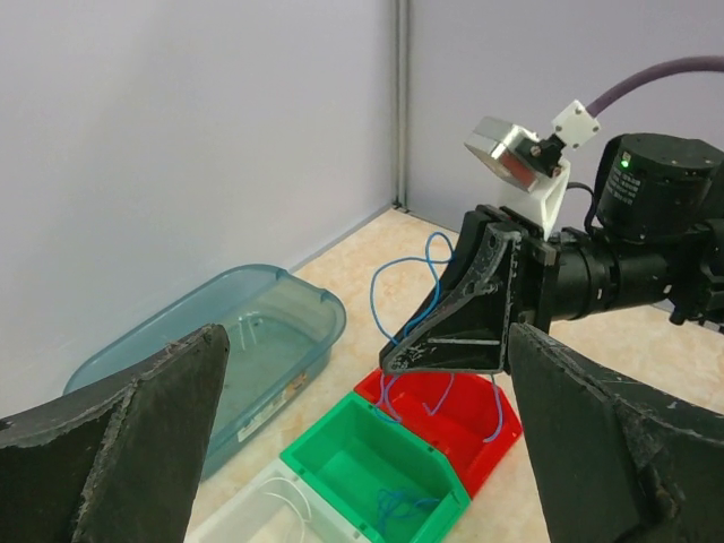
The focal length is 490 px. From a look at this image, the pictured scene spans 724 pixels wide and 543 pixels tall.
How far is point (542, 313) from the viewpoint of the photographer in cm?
30.3

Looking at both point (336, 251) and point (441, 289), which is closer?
point (441, 289)

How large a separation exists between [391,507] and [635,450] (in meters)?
0.548

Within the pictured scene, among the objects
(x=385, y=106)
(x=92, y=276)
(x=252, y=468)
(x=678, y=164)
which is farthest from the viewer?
(x=385, y=106)

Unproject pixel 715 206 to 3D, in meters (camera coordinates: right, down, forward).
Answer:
(0.224, -0.041, 0.304)

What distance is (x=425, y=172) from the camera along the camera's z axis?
108.8 centimetres

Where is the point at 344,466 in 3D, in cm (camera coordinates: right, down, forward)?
(-2.2, 24.4, 60.9)

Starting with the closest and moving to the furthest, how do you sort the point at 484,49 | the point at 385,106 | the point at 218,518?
the point at 218,518
the point at 484,49
the point at 385,106

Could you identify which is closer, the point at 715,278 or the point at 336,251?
the point at 715,278

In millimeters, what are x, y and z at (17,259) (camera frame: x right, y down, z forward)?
(-410, -14, 579)

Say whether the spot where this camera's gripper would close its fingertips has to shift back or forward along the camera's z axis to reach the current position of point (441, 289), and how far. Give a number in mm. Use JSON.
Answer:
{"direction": "forward", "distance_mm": 183}

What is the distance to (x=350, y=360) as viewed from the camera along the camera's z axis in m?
0.754

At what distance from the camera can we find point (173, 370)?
108 millimetres

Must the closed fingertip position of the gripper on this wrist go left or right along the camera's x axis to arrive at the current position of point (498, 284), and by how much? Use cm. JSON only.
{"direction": "right", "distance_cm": 8.4}

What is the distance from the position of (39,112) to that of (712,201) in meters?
0.639

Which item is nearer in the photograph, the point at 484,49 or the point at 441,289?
the point at 441,289

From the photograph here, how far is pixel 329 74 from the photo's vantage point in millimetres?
854

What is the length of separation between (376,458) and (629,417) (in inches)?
22.71

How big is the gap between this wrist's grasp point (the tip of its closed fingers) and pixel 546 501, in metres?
0.065

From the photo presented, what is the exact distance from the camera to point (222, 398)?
2.314ft

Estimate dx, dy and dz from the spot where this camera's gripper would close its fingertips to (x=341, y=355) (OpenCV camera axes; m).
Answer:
(-0.034, 0.112, 0.614)

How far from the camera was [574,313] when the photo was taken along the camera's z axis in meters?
0.326

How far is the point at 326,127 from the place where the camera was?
2.939 feet

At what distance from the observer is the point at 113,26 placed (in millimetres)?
565

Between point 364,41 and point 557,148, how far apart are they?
71.7cm

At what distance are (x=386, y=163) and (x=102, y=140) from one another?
613 millimetres

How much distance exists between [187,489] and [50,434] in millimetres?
56
